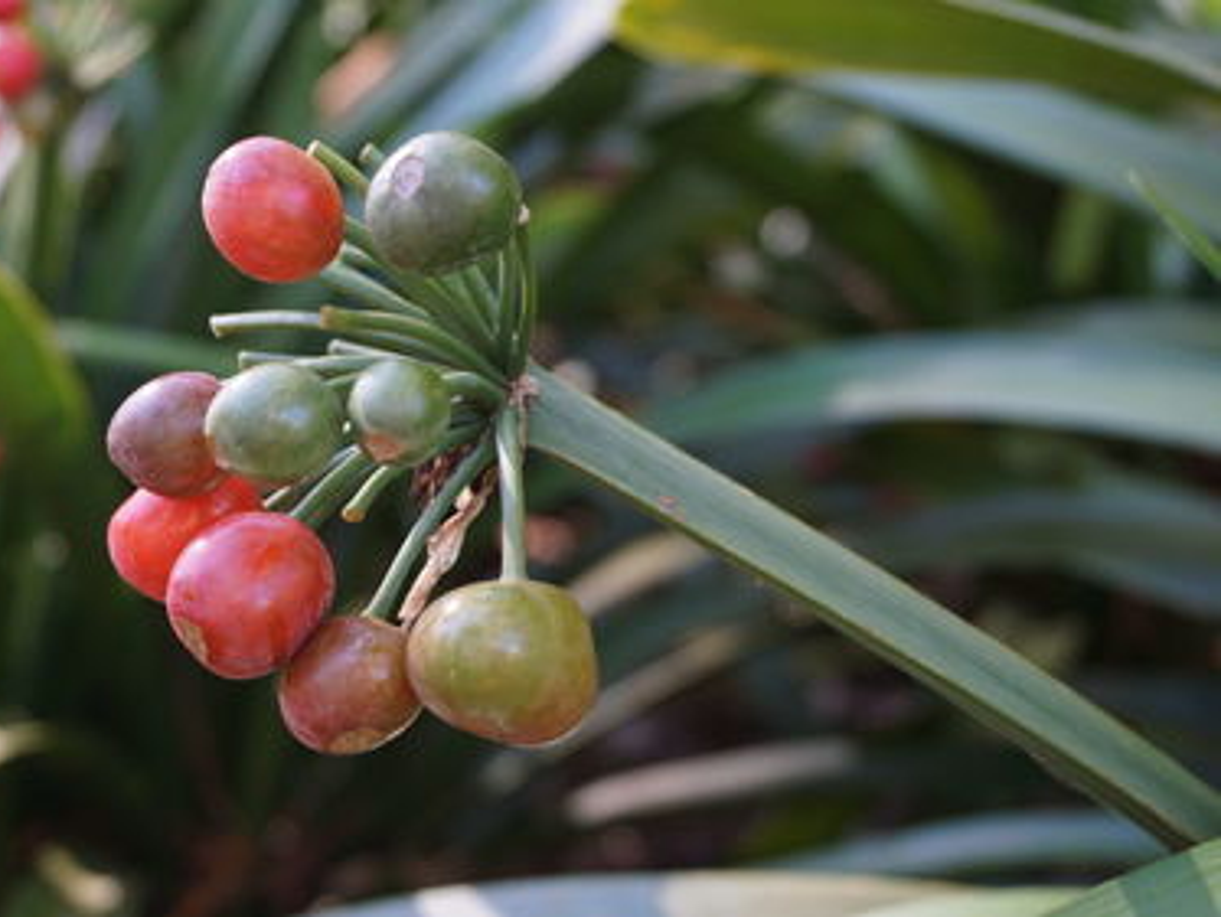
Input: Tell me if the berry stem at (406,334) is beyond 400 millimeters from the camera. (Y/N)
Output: N
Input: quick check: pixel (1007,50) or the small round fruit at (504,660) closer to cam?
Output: The small round fruit at (504,660)
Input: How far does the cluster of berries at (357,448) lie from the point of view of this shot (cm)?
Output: 31.7 centimeters
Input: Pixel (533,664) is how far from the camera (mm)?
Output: 288 millimeters
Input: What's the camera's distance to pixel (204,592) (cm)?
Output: 30.7 centimeters
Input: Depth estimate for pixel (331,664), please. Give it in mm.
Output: 307 millimeters
